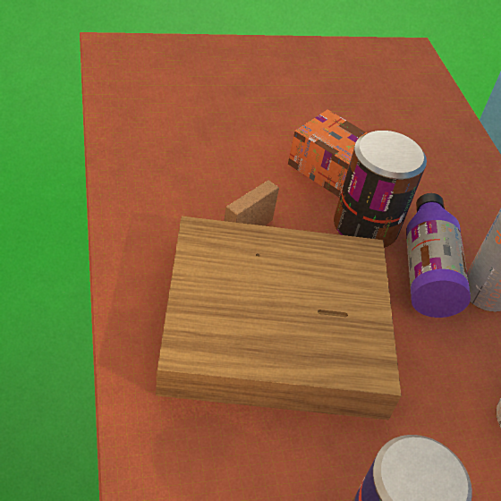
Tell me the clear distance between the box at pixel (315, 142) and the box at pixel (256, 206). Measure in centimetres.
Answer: 8.7
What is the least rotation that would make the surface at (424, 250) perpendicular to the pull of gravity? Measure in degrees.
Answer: 44
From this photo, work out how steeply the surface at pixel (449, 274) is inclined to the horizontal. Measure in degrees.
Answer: 1
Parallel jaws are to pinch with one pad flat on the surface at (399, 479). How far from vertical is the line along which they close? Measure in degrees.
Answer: 0
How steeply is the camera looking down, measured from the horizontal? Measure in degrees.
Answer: 47
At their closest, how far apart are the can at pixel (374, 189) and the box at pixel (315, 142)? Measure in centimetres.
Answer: 1.4
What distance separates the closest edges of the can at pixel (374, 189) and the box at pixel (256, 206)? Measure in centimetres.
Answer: 6.8
